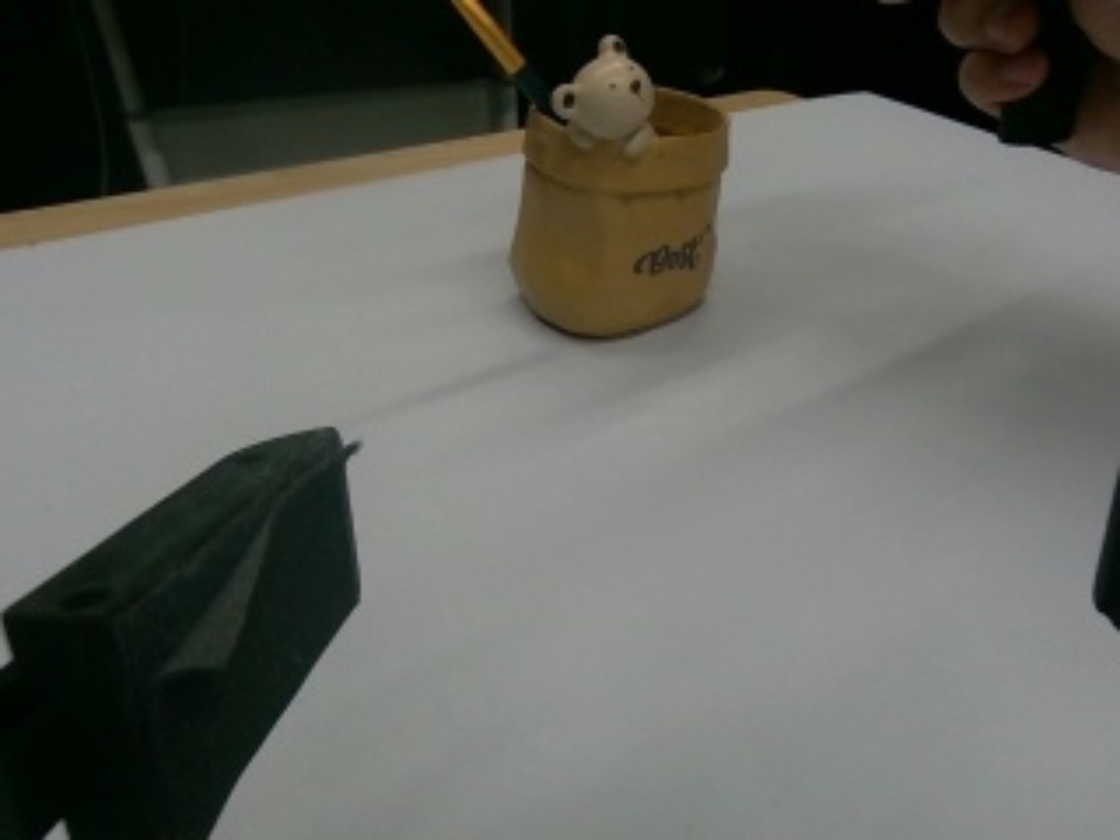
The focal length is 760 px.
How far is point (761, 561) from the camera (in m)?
0.214
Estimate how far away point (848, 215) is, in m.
0.427
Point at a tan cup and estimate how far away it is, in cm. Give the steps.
Location: (614, 236)
Opposite edges: (524, 200), (715, 223)
Size in the image = √((715 − 524)² + (223 − 200)²) = 192 px
Real size ≈ 7.4 cm
Distance from the camera = focal length × real size ÷ size in the image = 760 × 7.4 ÷ 192 = 29.3 cm
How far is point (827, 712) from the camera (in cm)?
17.8
